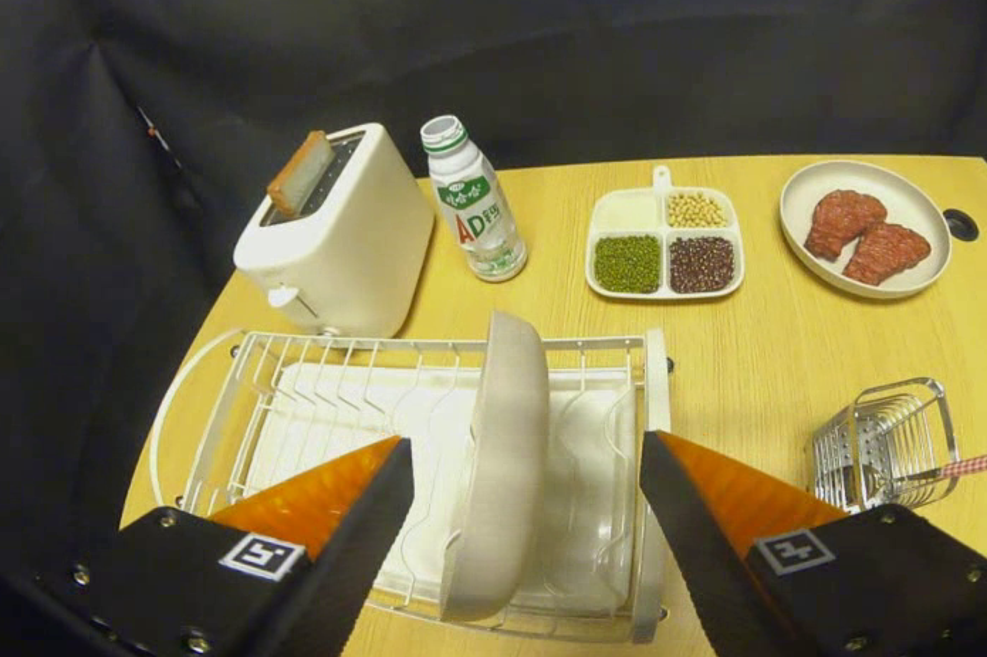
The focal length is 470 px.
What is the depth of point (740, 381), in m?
0.35
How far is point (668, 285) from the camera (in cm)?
43.3
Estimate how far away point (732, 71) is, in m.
0.53
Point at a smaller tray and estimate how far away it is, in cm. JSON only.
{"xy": [631, 209], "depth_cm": 52.1}
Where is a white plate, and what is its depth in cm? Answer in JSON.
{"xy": [827, 176], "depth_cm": 47.7}
